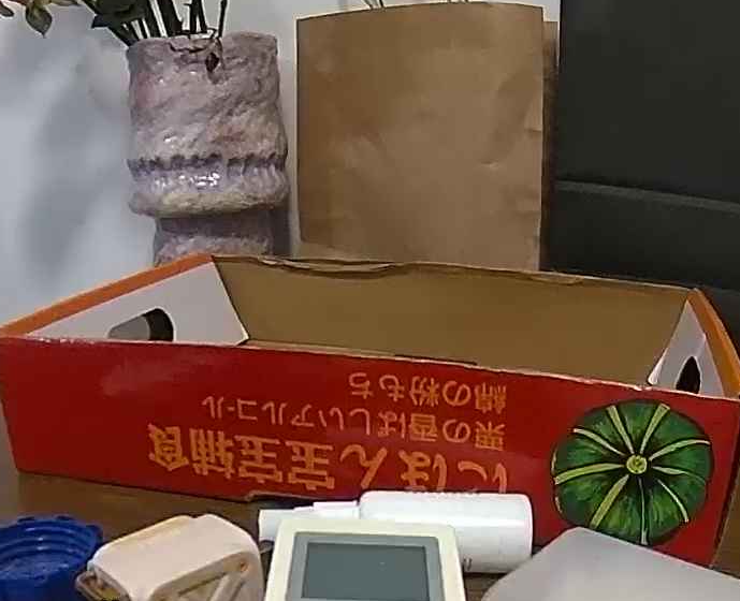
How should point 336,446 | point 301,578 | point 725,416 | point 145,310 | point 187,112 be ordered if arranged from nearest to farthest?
point 301,578, point 725,416, point 336,446, point 145,310, point 187,112

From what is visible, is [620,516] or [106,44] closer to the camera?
[620,516]

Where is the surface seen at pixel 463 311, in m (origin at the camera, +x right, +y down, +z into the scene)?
(0.060, 0.007, 0.519)

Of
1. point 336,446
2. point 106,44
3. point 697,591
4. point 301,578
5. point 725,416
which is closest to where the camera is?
point 301,578

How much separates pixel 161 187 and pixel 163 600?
1.545 feet

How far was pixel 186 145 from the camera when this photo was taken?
0.611 m

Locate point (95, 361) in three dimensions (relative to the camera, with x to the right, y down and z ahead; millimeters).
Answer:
(-119, 22, 333)

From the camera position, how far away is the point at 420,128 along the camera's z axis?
0.625m

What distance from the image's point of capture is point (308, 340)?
55.5 centimetres

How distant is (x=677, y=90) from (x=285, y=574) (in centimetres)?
47.9

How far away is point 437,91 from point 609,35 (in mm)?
145

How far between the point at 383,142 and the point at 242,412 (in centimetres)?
36.8

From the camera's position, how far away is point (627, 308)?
485 mm

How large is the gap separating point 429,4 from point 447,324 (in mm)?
273

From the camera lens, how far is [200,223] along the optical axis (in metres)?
0.638

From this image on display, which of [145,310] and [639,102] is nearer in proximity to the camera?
[145,310]

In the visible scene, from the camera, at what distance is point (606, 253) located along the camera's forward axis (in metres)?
0.555

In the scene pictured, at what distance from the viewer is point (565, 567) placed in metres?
0.208

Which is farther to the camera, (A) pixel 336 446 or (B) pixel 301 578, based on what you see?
(A) pixel 336 446

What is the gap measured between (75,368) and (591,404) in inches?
8.59

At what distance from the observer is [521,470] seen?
0.289 meters

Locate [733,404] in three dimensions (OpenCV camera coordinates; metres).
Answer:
(0.127, 0.031, 0.260)

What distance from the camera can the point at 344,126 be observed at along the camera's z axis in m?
0.655
